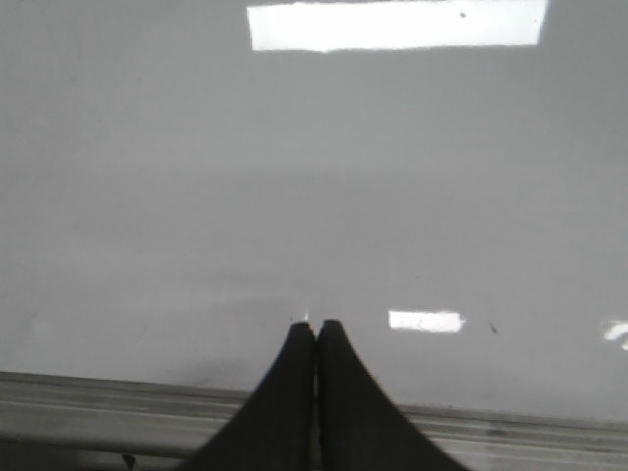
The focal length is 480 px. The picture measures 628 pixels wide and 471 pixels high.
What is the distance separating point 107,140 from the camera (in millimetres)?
172

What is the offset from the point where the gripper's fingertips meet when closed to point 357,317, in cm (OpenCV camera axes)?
(1.3, 0.0, 4.9)

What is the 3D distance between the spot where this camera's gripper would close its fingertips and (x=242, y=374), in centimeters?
5.9

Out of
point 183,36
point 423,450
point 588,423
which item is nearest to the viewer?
point 423,450

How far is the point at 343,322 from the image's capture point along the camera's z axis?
167 millimetres

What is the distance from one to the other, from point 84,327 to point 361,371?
122 millimetres

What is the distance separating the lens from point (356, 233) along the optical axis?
0.545 ft

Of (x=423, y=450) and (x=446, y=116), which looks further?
(x=446, y=116)

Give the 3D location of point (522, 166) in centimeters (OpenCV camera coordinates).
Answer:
(6.9, -2.0, 16.3)

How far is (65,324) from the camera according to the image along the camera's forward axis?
17.0 cm

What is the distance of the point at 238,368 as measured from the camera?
16.6 cm

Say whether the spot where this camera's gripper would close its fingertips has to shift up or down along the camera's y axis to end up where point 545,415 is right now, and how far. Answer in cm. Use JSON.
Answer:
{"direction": "down", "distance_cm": 3.0}

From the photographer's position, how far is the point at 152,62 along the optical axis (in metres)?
0.172

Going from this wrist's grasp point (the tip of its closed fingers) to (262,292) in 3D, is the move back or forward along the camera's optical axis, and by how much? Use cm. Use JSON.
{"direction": "forward", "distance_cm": 5.1}

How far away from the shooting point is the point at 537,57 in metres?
0.163

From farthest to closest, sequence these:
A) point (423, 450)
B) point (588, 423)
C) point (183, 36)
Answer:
point (183, 36), point (588, 423), point (423, 450)

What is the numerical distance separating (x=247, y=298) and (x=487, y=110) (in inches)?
4.12

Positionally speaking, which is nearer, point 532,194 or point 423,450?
point 423,450

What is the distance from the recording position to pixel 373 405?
0.255ft

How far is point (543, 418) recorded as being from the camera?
0.153m

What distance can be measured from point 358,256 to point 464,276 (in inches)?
1.43

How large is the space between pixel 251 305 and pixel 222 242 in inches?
0.96

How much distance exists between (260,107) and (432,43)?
63mm

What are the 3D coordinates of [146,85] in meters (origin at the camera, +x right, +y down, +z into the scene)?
(-0.061, -0.049, 0.172)

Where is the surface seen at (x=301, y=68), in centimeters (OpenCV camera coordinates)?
(-0.6, -5.5, 16.8)

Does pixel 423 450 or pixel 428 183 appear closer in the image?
pixel 423 450
